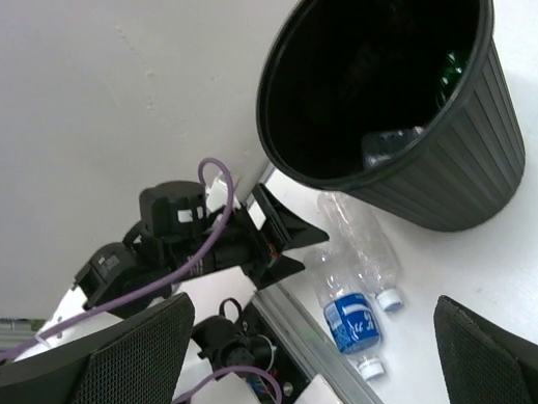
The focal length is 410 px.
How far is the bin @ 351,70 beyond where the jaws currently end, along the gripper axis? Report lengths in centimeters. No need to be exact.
39
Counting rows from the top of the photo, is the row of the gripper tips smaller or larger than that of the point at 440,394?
smaller
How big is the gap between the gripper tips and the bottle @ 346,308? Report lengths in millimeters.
421
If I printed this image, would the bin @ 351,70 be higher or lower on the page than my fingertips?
higher
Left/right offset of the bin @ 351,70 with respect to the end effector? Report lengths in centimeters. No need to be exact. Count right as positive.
3
